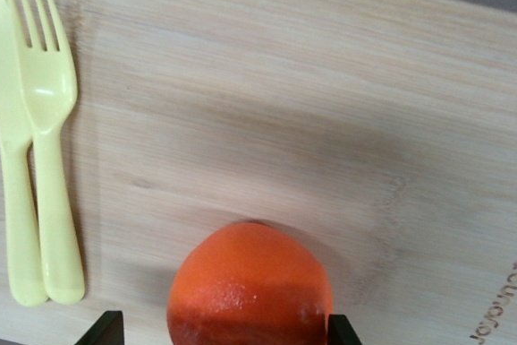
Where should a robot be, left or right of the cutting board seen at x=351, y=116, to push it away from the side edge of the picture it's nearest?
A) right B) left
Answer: A
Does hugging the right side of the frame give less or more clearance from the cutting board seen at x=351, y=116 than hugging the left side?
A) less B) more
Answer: A
